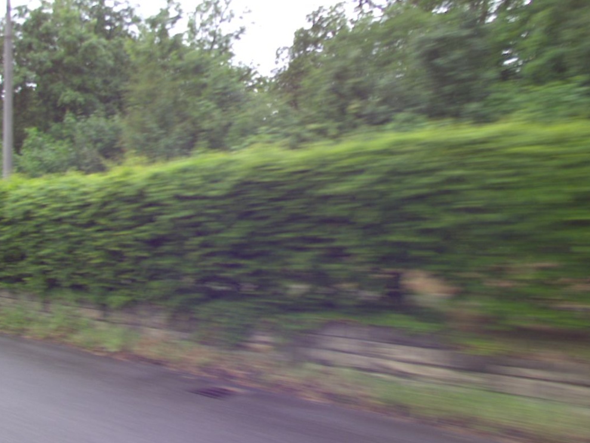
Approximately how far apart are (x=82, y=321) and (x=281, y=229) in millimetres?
4582

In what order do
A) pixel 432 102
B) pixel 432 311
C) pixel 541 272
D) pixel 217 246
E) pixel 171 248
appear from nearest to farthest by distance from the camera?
pixel 541 272 < pixel 432 311 < pixel 217 246 < pixel 171 248 < pixel 432 102

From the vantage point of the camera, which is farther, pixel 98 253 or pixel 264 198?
pixel 98 253

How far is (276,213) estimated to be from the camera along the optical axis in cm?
655

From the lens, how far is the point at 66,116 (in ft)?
93.9

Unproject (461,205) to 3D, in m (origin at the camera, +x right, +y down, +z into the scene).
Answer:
(1.46, -0.13, 5.52)

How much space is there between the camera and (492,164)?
5306mm

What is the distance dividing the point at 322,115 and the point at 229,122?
12.0 feet

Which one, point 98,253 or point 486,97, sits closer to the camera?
point 98,253

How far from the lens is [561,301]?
545 cm

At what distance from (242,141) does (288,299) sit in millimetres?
10511

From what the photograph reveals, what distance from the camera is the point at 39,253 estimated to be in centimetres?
996

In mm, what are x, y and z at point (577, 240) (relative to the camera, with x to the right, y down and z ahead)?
(2246, 150, 5086)

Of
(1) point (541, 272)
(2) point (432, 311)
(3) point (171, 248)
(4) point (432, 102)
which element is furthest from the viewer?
(4) point (432, 102)

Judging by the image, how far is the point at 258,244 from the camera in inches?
268

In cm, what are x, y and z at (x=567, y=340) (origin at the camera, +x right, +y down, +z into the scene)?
(233, 101, 546)

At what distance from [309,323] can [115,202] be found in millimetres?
3558

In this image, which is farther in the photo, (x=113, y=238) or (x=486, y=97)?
(x=486, y=97)

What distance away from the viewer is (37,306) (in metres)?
10.2

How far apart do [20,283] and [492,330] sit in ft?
30.1

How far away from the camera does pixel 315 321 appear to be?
21.7 feet

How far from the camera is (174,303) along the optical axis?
8124 millimetres

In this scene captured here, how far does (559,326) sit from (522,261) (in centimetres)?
59
